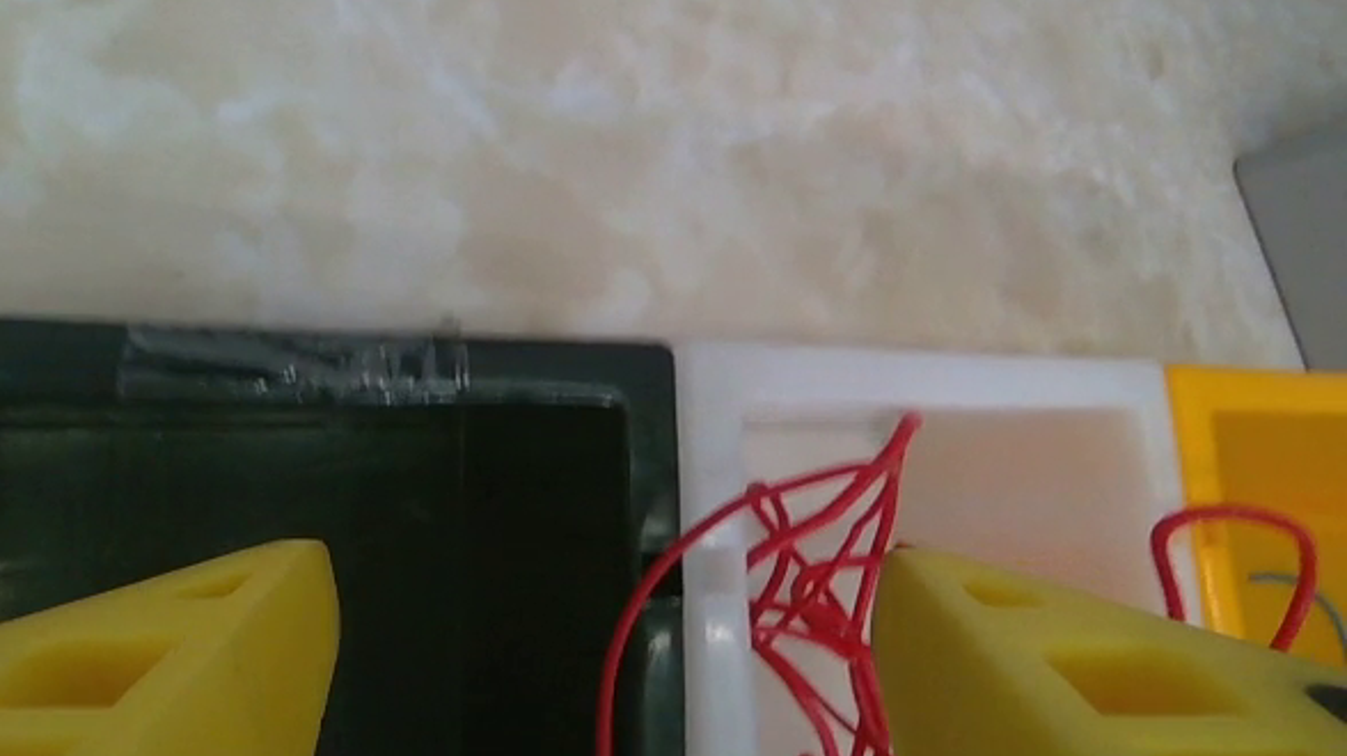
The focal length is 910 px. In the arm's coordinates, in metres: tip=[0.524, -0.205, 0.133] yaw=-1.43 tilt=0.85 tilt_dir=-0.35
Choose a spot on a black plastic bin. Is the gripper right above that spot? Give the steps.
Black plastic bin: pixel (484, 484)
Spot straight below the gripper: (359, 548)
Gap right in the picture ≈ 0.022 m
Gap up in the picture ≈ 0.013 m
Picture right, in the arm's axes = (cos(yaw), sin(yaw)) = (cos(-1.43), sin(-1.43)) = (0.140, -0.990)
Picture up, in the arm's axes = (-sin(yaw), cos(yaw)) = (0.990, 0.140)
Move = gap right * picture right + gap up * picture up = 0.022 * (0.140, -0.990) + 0.013 * (0.990, 0.140) = (0.016, -0.020) m
Goal = tip + move = (0.524, -0.205) + (0.016, -0.020) = (0.540, -0.225) m
Distance to move = sqrt(0.016^2 + (-0.020)^2) = 0.026 m
Lined up (within 0.02 m)? 0.026 >= 0.02, so no
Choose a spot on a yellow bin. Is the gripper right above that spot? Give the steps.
Yellow bin: pixel (1263, 436)
Spot straight below the gripper: (359, 548)
Gap right in the picture ≈ 0.204 m
Gap up in the picture ≈ 0.027 m
Picture right, in the arm's axes = (cos(yaw), sin(yaw)) = (cos(-1.43), sin(-1.43)) = (0.140, -0.990)
Picture up, in the arm's axes = (-sin(yaw), cos(yaw)) = (0.990, 0.140)
Move = gap right * picture right + gap up * picture up = 0.204 * (0.140, -0.990) + 0.027 * (0.990, 0.140) = (0.055, -0.198) m
Goal = tip + move = (0.524, -0.205) + (0.055, -0.198) = (0.579, -0.403) m
Distance to move = sqrt(0.055^2 + (-0.198)^2) = 0.205 m
Lined up (within 0.02 m)? 0.205 >= 0.02, so no
